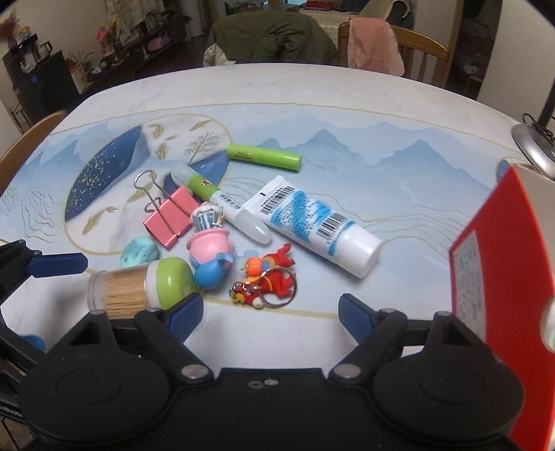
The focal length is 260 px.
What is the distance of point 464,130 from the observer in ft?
1.011

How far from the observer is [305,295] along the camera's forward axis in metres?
0.193

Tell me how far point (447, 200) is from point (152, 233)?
0.986ft

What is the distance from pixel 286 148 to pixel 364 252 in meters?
0.167

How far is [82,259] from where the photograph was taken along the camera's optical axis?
0.625 ft

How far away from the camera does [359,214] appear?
0.230 metres

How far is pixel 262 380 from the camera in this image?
0.177ft

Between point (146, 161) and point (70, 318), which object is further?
point (146, 161)

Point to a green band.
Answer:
[202, 186]

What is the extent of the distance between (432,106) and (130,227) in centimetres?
48.7

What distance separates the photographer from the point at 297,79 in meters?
0.393

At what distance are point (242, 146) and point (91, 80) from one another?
292.6 centimetres

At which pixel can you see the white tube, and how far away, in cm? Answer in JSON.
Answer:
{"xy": [316, 226], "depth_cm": 19.5}

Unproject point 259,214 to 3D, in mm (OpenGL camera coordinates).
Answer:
(-11, 19, -223)

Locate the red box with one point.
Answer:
[503, 278]

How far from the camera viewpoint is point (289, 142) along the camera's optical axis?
0.959 feet

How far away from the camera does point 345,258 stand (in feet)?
0.595

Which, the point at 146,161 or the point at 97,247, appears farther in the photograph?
the point at 146,161

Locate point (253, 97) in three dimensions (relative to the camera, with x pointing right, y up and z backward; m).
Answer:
(-0.030, 0.219, -0.364)

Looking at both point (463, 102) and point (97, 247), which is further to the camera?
point (463, 102)

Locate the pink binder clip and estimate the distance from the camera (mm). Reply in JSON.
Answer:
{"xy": [172, 217], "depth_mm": 222}

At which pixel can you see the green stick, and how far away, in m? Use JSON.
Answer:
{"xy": [264, 156], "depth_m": 0.262}
